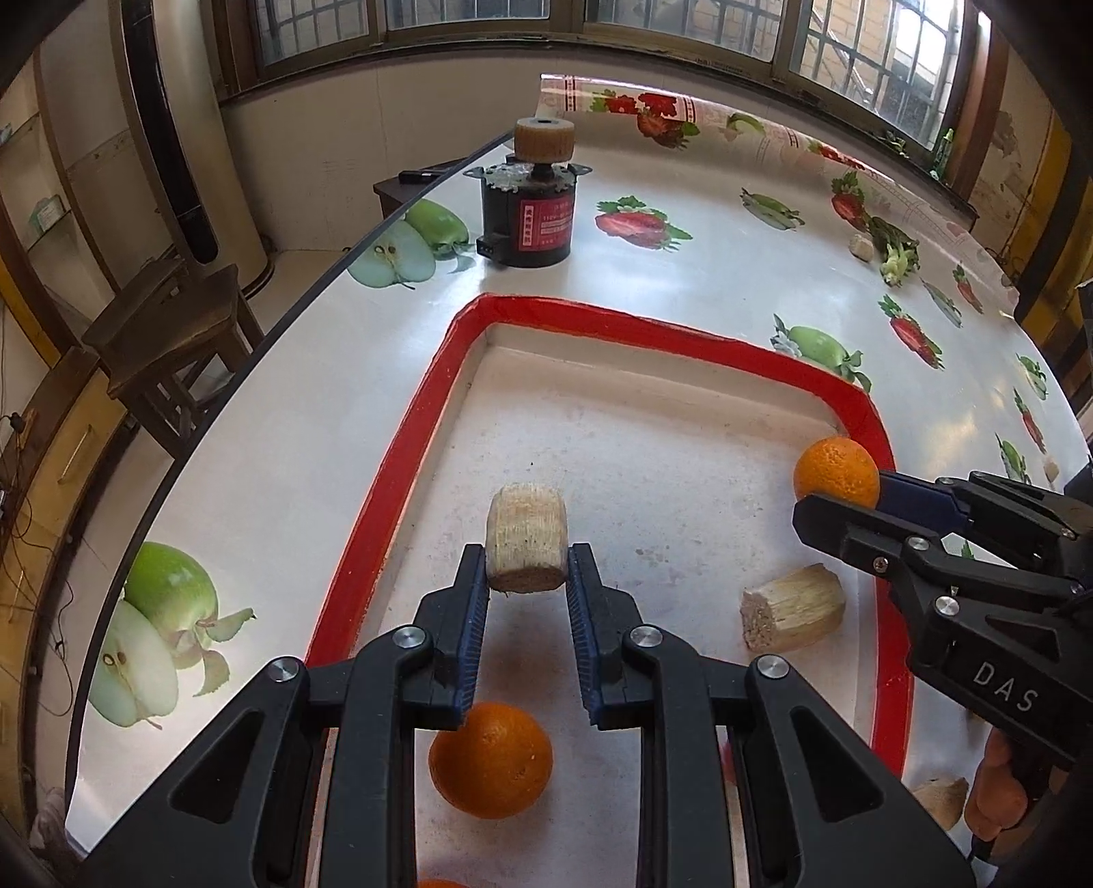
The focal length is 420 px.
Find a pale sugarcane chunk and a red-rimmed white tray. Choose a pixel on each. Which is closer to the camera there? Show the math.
Pale sugarcane chunk: pixel (527, 536), depth ≈ 11.1 cm
Red-rimmed white tray: pixel (438, 404), depth ≈ 16.0 cm
Comparison: 11.1 < 16.0
Closer to the camera: pale sugarcane chunk
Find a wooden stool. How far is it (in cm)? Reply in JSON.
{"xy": [170, 335], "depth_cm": 66.0}
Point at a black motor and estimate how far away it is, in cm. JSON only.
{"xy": [530, 205], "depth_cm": 20.9}
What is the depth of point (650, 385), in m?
0.191
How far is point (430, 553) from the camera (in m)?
0.147
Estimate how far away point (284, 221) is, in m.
1.474
